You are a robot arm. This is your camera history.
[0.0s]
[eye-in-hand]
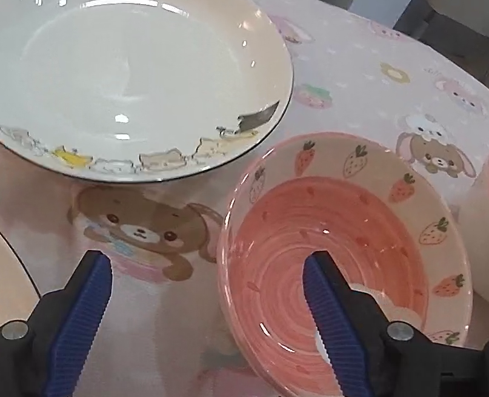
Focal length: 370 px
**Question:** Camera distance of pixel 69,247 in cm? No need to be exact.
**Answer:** 16 centimeters, roughly.

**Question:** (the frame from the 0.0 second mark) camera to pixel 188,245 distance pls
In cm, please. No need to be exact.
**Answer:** Estimated at 18 centimeters.

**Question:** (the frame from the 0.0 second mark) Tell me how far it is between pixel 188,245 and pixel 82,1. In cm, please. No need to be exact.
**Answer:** Somewhere around 19 centimeters.

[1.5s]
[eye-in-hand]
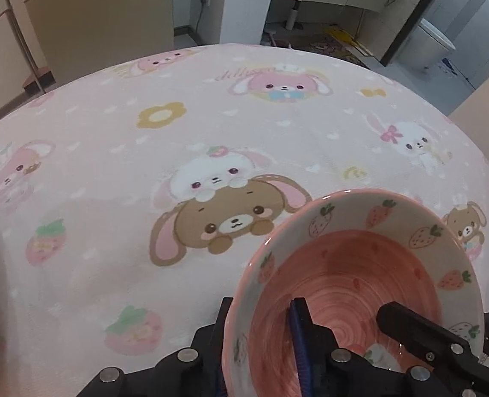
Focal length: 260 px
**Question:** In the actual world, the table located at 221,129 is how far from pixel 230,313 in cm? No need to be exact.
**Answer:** About 13 centimeters, straight-line.

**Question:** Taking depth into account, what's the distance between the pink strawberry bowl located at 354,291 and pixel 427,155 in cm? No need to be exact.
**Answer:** Around 17 centimeters, point to point.

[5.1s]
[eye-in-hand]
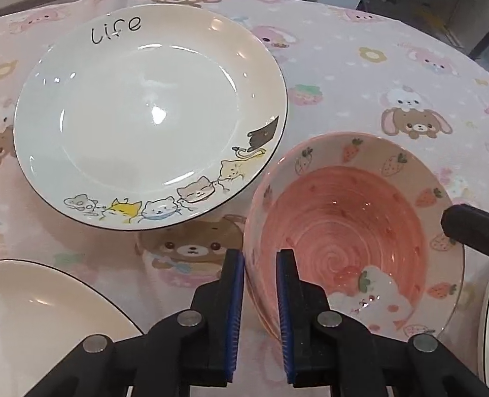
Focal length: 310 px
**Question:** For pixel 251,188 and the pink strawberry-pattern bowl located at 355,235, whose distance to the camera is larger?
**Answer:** Pixel 251,188, I'd say.

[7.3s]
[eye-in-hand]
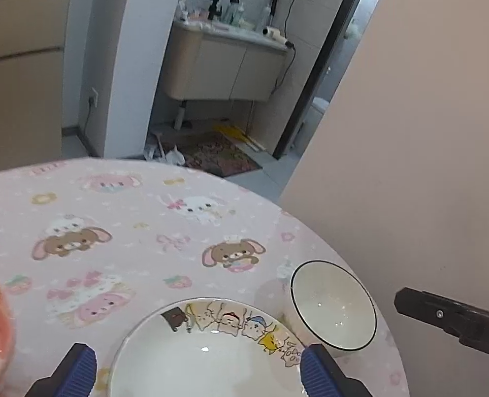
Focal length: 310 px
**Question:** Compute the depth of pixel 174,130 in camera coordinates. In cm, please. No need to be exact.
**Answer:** Around 213 centimeters.

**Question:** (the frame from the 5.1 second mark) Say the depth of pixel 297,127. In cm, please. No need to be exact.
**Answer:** That's 24 centimeters.

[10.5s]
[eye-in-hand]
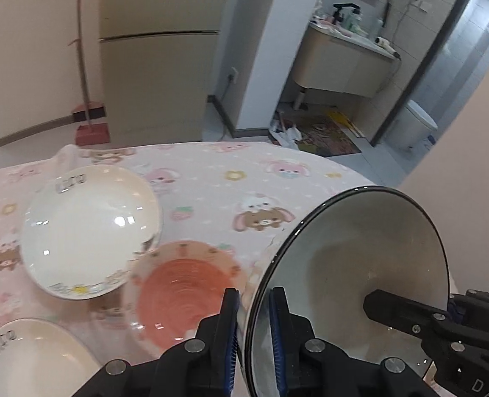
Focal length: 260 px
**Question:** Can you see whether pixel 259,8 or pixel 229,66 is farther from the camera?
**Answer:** The farther one is pixel 229,66.

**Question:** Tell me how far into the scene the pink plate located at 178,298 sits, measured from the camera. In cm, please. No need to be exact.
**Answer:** 26 centimeters or so.

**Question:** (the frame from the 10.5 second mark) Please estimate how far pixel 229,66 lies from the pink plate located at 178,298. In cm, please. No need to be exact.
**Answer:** My estimate is 159 centimeters.

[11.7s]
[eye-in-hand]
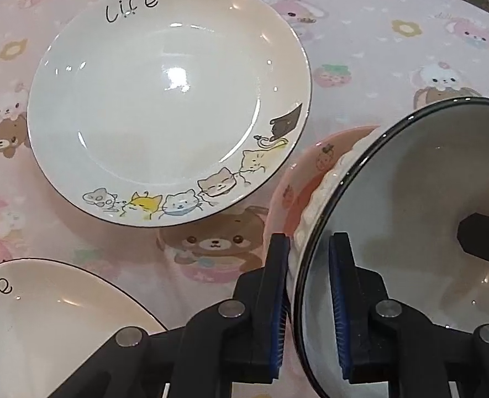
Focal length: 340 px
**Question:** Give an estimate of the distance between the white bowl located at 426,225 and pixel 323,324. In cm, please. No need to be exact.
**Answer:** Roughly 6 centimeters in a straight line.

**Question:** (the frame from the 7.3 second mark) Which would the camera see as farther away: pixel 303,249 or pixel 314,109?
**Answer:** Pixel 314,109 is deeper.

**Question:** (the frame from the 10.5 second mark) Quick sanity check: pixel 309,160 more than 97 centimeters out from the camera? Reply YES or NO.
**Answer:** NO.

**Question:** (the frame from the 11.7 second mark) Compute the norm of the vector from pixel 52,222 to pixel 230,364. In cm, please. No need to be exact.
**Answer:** I get 19 centimeters.

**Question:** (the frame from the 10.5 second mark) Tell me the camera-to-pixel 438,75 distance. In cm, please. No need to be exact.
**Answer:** 219 centimeters or so.

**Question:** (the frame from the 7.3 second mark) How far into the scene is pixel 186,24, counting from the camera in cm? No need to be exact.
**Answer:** 131 centimeters, roughly.

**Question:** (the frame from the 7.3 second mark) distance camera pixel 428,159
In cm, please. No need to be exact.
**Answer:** The depth is 46 centimeters.

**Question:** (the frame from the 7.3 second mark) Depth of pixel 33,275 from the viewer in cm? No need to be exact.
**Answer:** Approximately 27 centimeters.

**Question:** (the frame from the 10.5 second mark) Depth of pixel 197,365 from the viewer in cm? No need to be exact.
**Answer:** Approximately 7 centimeters.

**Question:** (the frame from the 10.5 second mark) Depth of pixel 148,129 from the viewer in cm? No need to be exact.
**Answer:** Somewhere near 127 centimeters.

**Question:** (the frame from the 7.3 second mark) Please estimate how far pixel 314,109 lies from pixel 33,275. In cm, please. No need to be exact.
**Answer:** Roughly 243 centimeters.

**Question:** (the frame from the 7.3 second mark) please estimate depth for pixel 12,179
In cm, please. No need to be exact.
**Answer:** About 36 centimeters.

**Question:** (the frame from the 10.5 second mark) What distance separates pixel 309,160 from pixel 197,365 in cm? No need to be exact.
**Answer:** The distance is about 47 centimeters.

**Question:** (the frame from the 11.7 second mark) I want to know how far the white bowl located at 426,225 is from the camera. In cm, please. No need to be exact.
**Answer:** It's about 13 centimeters away.

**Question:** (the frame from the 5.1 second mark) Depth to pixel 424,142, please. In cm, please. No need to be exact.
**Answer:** The camera is 26 centimeters from pixel 424,142.

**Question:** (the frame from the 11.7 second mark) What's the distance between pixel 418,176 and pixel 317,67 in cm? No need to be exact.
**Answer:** approx 16 centimeters

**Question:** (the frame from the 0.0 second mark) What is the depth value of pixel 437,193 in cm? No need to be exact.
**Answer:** 17 centimeters from the camera.

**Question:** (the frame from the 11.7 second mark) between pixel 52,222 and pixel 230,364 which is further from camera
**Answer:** Pixel 52,222, it's more distant.

